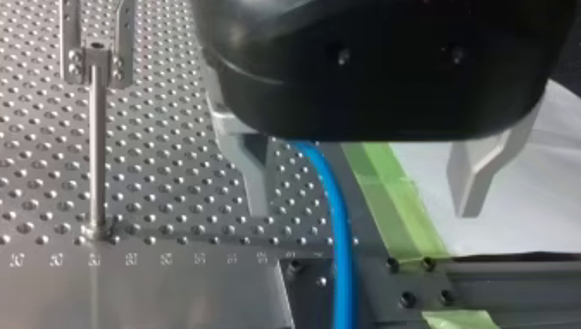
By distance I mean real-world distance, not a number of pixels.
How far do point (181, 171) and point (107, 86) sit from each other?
0.130 m

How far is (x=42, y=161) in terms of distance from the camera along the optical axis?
1.214 ft

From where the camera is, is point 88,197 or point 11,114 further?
point 11,114

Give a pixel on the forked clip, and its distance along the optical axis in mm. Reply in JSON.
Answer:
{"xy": [99, 64], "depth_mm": 261}

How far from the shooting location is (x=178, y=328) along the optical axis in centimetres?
28.8

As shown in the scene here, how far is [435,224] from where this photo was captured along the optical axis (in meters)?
0.411

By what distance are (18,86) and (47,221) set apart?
0.510 ft

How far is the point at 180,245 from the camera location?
1.101ft

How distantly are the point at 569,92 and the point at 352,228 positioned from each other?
52.5 centimetres

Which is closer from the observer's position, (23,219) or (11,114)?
(23,219)

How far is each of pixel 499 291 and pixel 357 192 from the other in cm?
13.1

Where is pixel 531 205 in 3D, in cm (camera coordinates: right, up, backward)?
(22.1, -3.8, -46.8)

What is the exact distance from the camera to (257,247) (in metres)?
0.349

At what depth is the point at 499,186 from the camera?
0.480m

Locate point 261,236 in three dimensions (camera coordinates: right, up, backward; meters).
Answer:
(-0.020, -0.050, -0.358)

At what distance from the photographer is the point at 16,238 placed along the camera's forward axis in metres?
0.313

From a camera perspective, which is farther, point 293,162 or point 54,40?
point 54,40

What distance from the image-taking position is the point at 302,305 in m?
0.312
